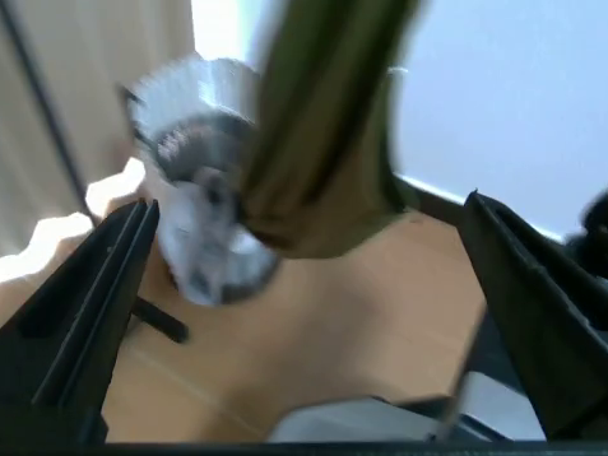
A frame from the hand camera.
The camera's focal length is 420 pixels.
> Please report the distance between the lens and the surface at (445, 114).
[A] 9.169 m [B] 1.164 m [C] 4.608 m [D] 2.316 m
B
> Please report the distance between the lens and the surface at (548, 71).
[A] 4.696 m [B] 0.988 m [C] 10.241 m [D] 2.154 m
B
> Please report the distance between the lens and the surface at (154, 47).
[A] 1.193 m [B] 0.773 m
A
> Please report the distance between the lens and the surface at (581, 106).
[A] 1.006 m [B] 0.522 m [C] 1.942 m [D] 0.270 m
A
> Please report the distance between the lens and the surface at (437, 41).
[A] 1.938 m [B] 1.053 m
B
